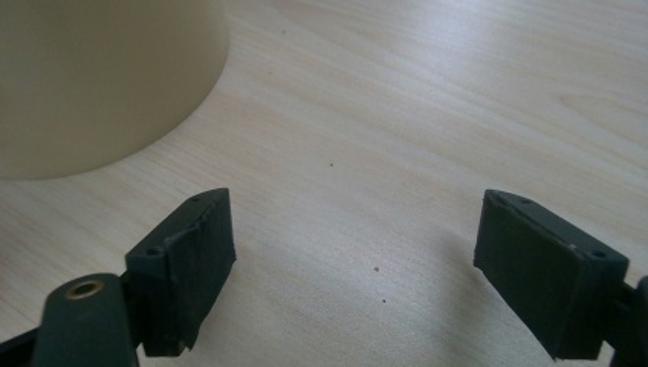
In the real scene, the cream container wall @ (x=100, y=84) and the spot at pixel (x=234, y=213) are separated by 6 centimetres, point to point.
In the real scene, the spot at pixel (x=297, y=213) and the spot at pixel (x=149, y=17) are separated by 8 centimetres, point to point.
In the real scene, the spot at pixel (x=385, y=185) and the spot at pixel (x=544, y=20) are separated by 13 centimetres, point to point.
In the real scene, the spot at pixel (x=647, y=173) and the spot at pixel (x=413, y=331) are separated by 11 centimetres, point to point.
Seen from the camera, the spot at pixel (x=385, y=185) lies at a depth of 13 centimetres.
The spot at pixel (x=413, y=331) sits 10 centimetres from the camera.
